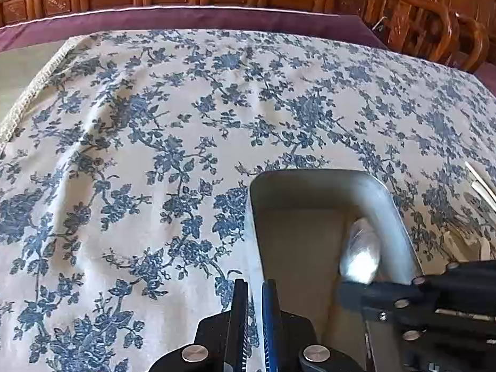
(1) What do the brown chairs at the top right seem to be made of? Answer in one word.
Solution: Wood
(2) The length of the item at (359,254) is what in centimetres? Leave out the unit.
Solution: 3.7
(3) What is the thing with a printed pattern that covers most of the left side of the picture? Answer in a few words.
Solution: A floral tablecloth
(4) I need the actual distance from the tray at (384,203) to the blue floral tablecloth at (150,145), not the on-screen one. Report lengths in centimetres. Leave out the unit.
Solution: 25.1
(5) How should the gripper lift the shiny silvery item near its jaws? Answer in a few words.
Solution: Grip gently and lift straight up
